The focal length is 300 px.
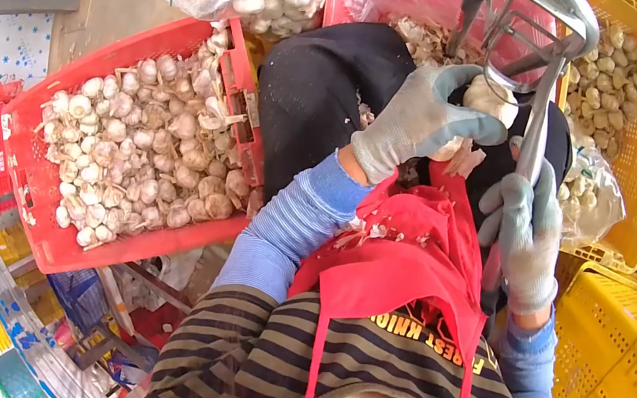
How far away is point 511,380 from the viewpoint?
0.26 m

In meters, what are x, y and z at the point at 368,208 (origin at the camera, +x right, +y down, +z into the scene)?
(0.077, 0.014, 0.455)

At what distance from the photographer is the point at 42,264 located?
0.48 m

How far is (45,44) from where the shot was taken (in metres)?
1.22

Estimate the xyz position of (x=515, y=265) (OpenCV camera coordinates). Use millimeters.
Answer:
(173, 58, 219)

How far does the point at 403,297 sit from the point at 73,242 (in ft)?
2.55

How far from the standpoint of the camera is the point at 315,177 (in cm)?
32.0

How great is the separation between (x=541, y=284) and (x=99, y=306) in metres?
1.24

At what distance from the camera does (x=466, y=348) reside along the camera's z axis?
22.0 centimetres

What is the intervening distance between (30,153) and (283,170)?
0.67 meters

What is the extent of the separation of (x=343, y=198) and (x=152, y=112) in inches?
21.26

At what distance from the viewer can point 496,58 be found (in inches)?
19.05

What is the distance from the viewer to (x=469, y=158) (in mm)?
281

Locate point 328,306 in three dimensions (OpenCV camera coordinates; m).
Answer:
(0.010, 0.091, 0.245)

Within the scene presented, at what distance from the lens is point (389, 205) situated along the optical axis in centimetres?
45.3

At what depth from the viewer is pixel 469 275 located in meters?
0.41

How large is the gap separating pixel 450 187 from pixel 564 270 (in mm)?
418

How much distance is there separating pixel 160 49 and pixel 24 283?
1616mm
